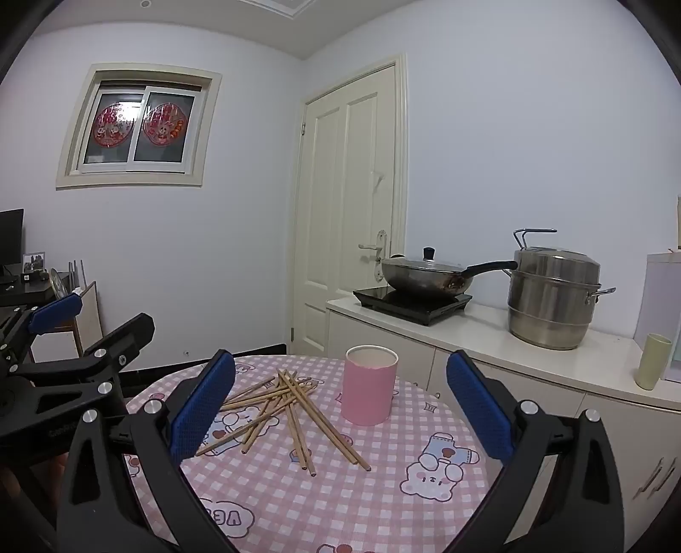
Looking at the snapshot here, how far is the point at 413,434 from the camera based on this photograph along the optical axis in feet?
1.101

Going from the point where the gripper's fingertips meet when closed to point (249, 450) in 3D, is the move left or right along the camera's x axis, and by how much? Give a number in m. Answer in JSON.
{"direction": "left", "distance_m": 0.122}

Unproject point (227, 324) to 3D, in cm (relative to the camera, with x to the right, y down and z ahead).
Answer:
(-78.0, 33.1, 169.6)

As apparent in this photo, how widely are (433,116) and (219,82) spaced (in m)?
1.445

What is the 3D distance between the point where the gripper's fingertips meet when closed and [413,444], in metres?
0.295

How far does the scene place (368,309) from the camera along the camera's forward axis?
80.6cm

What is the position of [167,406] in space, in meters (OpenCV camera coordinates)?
(-0.058, 0.044, 0.067)

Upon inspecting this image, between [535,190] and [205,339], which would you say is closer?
[535,190]

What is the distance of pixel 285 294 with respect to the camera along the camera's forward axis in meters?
1.963

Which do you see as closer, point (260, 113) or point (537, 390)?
point (537, 390)

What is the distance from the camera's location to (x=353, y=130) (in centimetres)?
138.3

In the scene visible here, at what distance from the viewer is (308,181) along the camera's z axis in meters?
1.708

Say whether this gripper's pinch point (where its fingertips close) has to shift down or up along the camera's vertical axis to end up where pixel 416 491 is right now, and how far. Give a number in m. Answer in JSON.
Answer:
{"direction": "down", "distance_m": 0.218}

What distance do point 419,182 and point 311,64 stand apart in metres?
1.544

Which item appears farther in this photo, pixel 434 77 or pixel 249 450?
pixel 434 77

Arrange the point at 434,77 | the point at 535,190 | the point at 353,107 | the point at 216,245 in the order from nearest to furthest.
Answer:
the point at 535,190, the point at 434,77, the point at 353,107, the point at 216,245

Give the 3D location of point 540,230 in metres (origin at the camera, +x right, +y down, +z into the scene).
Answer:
(0.573, -0.131, 0.581)

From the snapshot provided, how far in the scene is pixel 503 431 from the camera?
0.187 feet

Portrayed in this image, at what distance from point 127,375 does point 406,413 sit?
1.753 metres

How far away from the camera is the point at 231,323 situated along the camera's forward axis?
1.720 m

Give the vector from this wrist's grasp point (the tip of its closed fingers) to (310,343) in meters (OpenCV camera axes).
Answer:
(-0.203, 0.434, 1.672)

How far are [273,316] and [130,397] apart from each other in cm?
123.6

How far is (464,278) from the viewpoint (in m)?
0.701

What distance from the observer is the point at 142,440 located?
0.048m

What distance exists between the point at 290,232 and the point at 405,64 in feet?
4.514

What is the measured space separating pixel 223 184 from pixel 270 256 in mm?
614

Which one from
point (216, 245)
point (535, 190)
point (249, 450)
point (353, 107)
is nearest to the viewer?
point (249, 450)
